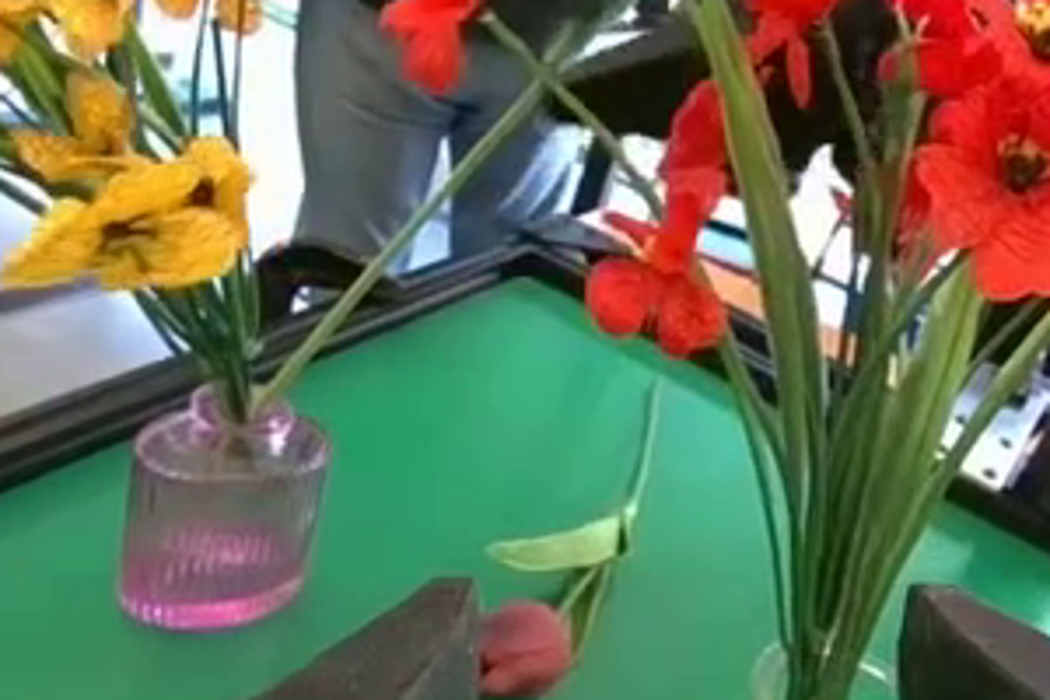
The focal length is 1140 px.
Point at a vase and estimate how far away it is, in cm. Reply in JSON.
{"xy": [225, 477], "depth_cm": 35.7}
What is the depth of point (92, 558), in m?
0.42
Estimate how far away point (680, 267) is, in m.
0.22
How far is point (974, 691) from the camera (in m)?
0.08
